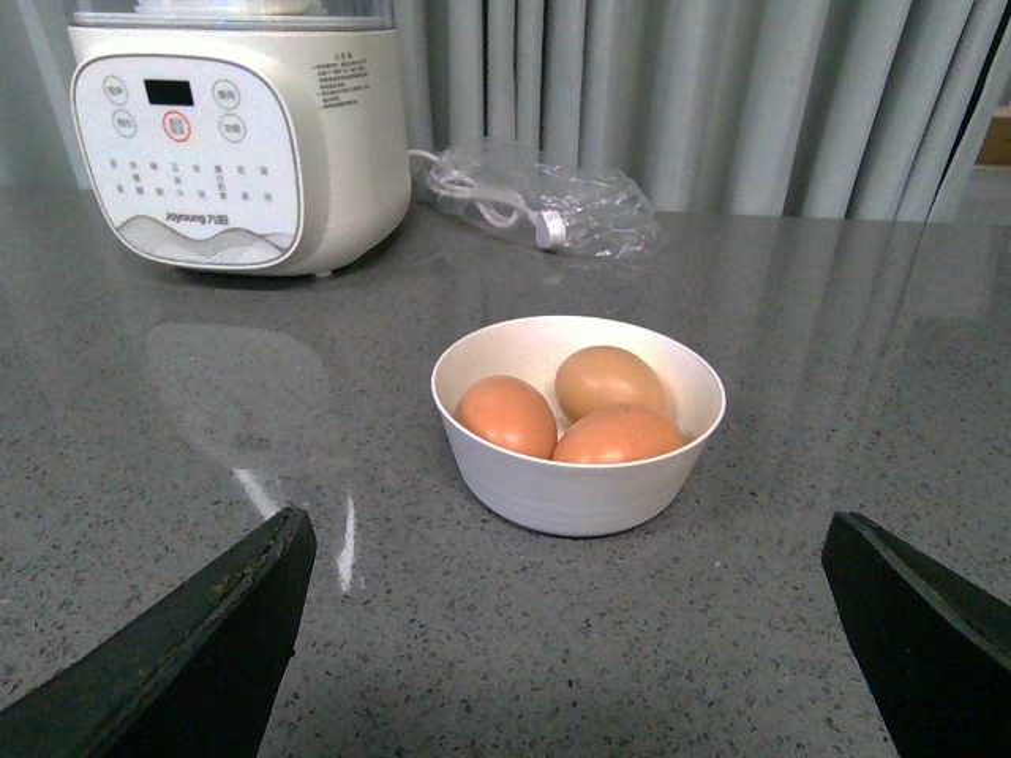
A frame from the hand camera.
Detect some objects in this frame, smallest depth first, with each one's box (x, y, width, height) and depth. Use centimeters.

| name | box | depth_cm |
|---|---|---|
| white bowl | [431, 316, 296, 221] | 22.8 |
| brown egg | [553, 406, 134, 58] | 23.7 |
| brown egg | [453, 376, 105, 82] | 24.8 |
| brown egg | [554, 346, 113, 76] | 28.1 |
| white kitchen appliance | [70, 0, 341, 275] | 38.9 |
| white power cord | [409, 150, 157, 100] | 60.5 |
| clear plastic bag | [412, 139, 250, 120] | 60.6 |

